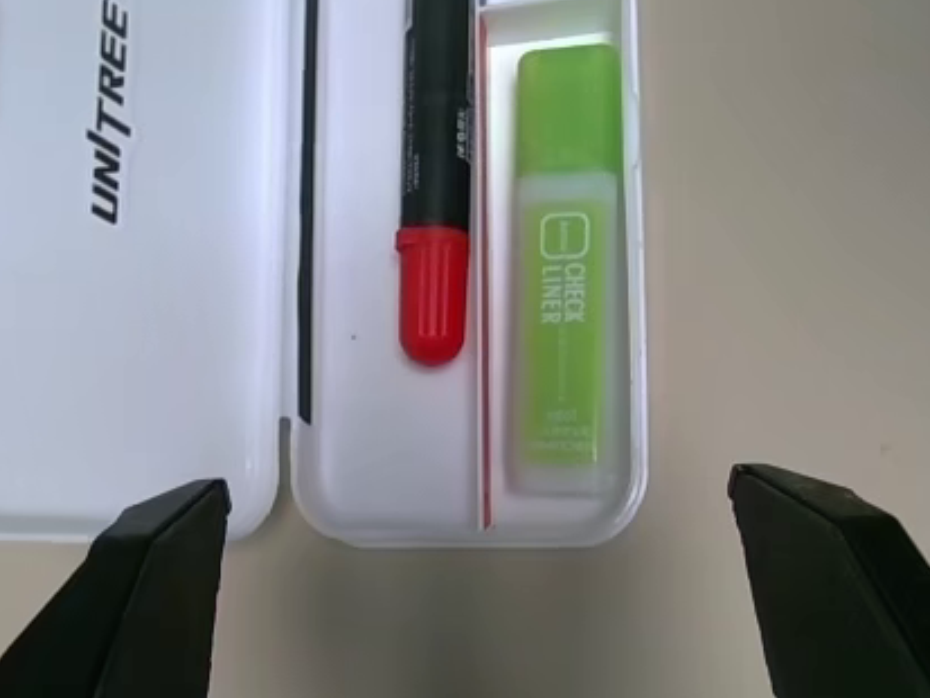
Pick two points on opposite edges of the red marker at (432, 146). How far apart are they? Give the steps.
Physical size ≈ 1.8 cm
Endpoints: (403, 145), (472, 148)
Size in pixels = √((472 − 403)² + (148 − 145)²) = 69 px
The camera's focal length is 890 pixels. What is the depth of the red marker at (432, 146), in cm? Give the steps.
Distance from the camera = focal length × physical size / size in pixels = 890 × 1.8 / 69 = 23.2 cm
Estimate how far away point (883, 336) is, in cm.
20.7
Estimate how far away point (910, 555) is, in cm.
8.9
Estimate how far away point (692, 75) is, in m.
0.224
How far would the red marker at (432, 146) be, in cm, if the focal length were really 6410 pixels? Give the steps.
Distance from the camera = focal length × physical size / size in pixels = 6410 × 1.8 / 69 = 167.2 cm
